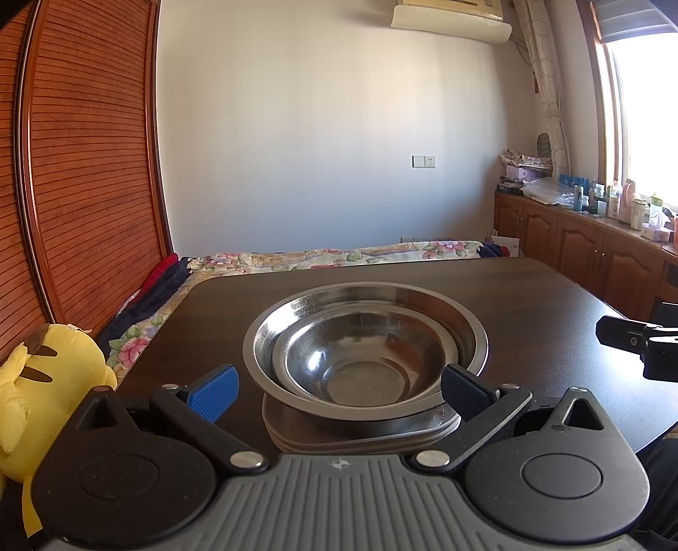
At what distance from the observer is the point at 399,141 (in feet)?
6.512

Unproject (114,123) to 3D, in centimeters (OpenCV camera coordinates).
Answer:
(-79.7, -60.1, 76.0)

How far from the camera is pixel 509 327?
13.76 inches

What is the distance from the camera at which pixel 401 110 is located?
6.210 feet

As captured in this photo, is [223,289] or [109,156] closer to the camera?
[223,289]

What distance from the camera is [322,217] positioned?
216.8 cm

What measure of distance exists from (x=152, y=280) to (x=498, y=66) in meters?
2.653

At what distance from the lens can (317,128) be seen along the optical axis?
1.921m

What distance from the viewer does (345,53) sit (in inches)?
67.09

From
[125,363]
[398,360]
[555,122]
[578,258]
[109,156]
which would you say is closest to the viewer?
[398,360]

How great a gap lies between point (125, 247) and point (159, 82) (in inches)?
66.15

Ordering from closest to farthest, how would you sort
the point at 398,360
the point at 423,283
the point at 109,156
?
the point at 398,360 → the point at 423,283 → the point at 109,156

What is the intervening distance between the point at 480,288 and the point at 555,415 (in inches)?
16.34

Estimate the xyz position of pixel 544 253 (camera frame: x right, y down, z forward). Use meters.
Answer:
(1.229, -0.256, 1.629)

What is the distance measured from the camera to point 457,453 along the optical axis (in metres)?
0.061

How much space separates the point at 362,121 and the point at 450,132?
64.1 cm

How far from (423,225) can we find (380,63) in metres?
1.239

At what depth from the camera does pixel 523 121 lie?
1.896 metres

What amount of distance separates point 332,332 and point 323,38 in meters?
2.275

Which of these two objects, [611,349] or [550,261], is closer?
[611,349]

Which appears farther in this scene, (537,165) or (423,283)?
(537,165)

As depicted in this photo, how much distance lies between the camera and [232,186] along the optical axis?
203.6 centimetres

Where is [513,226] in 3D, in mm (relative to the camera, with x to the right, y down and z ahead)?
(1201, -486, 1956)
